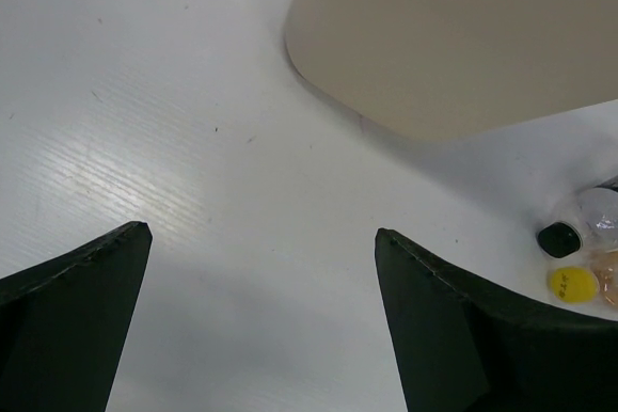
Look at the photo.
What's the sideways correction so the jaws line up with the bottle at x=586, y=224? Right by 11.3 in.
If the hand keeps moving straight where it points, how far until the fingertips are level with the bottle at x=586, y=224? 5.3 in.
